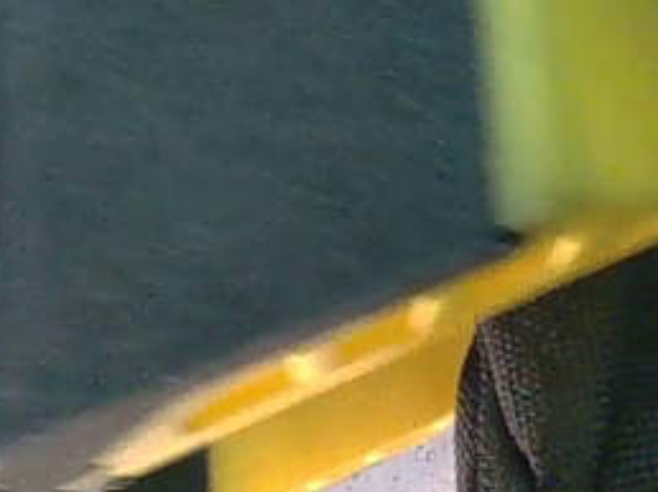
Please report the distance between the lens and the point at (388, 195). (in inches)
2.5
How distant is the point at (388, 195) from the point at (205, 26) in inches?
0.6
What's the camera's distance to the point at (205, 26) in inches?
2.6
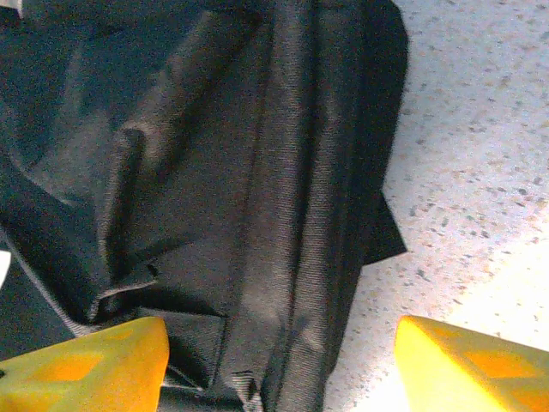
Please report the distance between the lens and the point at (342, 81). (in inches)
4.9
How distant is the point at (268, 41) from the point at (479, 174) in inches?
4.5
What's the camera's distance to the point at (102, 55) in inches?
6.4
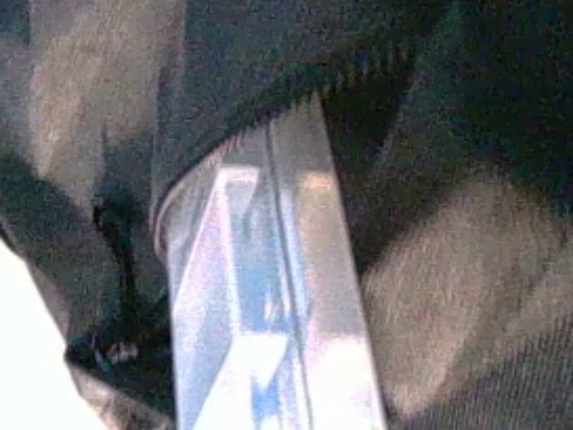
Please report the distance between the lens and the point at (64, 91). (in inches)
7.5
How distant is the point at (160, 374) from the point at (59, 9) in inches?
3.8
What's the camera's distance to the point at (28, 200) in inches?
9.4
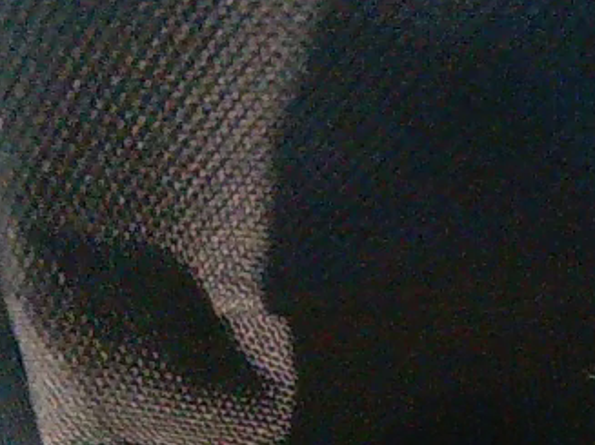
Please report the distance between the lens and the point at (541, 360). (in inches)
3.0
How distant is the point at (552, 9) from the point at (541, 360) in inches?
1.5
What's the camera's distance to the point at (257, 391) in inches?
3.1
